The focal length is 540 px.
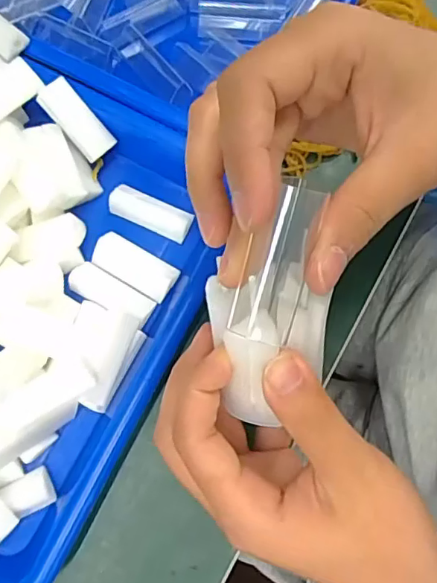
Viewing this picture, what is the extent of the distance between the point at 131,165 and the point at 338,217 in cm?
17.8

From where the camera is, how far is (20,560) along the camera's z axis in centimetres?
25.6

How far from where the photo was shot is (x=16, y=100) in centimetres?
28.0

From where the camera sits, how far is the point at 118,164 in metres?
0.311

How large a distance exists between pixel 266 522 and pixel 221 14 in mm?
289

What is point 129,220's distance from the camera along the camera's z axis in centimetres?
30.4

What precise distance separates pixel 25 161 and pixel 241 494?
0.195 meters

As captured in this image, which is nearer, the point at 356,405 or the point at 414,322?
the point at 414,322

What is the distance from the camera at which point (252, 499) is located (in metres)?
0.194

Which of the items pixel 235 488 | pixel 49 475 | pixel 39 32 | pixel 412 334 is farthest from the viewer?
pixel 412 334

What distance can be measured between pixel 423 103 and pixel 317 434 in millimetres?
116

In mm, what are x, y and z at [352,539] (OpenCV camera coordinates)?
(47, 87, 193)

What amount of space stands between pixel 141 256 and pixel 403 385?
212mm

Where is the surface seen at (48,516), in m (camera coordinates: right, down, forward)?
(-0.083, 0.109, 0.267)

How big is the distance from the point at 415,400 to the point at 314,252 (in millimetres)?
251

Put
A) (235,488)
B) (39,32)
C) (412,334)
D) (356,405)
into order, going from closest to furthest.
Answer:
(235,488) → (39,32) → (412,334) → (356,405)

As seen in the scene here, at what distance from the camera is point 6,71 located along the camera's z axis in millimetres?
280

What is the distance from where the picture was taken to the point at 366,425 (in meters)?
0.451

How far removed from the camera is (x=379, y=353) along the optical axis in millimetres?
413

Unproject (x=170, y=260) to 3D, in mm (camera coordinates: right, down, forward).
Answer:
(-26, -17, 298)

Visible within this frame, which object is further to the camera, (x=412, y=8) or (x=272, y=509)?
(x=412, y=8)

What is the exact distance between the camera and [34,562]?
25.4cm

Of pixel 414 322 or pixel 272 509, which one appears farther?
pixel 414 322
